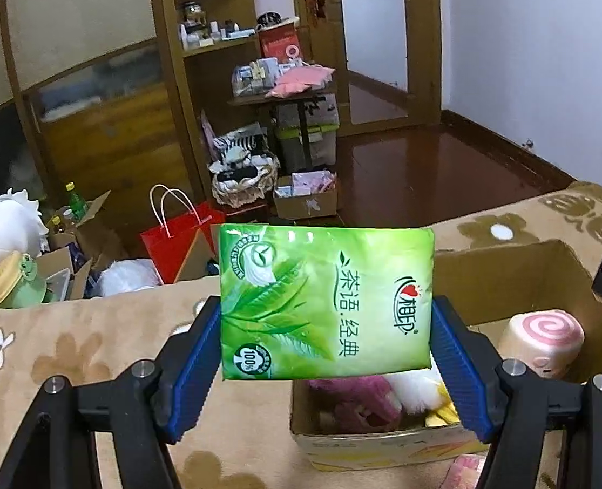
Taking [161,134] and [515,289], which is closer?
[515,289]

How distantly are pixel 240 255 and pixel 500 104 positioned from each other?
1911mm

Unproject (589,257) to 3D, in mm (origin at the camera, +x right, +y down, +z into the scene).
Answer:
(396, 29, 332)

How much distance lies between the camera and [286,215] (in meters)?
1.252

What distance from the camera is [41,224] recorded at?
758 millimetres

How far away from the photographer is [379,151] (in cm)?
177.0

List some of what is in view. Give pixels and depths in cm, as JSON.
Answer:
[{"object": "green tissue pack", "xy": [324, 301], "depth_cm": 10.3}]

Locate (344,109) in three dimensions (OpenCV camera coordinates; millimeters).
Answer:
(252, -797, 1845)

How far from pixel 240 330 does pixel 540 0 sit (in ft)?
5.688

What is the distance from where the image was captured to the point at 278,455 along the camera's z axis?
0.252 meters

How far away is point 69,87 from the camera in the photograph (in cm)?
100.4

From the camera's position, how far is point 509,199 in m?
1.282

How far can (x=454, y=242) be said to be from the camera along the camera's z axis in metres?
0.418

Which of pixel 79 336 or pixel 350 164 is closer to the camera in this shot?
pixel 79 336

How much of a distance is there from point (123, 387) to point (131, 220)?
1.493 metres

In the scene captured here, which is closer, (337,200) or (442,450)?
(442,450)

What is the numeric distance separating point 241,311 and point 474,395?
72 millimetres

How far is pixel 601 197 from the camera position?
0.447 meters
